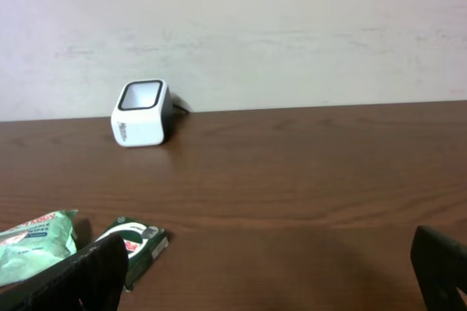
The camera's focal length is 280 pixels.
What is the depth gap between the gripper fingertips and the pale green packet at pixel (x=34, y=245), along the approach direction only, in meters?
About 0.138m.
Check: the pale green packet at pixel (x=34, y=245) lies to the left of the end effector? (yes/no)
Yes.
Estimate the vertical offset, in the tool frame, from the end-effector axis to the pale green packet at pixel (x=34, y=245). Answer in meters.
0.125m down.
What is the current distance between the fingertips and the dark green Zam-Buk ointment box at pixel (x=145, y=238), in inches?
About 9.0in.
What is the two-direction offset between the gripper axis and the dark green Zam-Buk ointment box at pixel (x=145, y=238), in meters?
0.120m to the left, 0.125m down.
